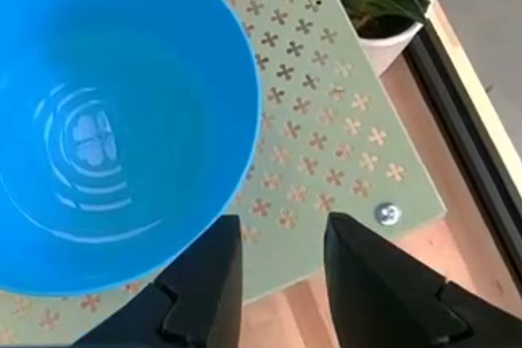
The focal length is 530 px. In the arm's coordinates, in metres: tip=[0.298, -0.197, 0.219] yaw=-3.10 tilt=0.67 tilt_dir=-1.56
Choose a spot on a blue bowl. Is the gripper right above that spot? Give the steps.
Blue bowl: pixel (70, 115)
Spot straight below the gripper: (260, 272)
Gap right in the picture ≈ -0.076 m
Gap up in the picture ≈ 0.060 m
Picture right, in the arm's axes = (cos(yaw), sin(yaw)) = (cos(-3.10), sin(-3.10)) = (-0.999, -0.042)
Picture up, in the arm's axes = (-sin(yaw), cos(yaw)) = (0.042, -0.999)
Move = gap right * picture right + gap up * picture up = -0.076 * (-0.999, -0.042) + 0.060 * (0.042, -0.999) = (0.078, -0.057) m
New position = tip + move = (0.298, -0.197) + (0.078, -0.057) = (0.376, -0.254) m
Distance to move = sqrt(0.078^2 + (-0.057)^2) = 0.097 m
Lined up (within 0.02 m)? 0.097 >= 0.02, so no
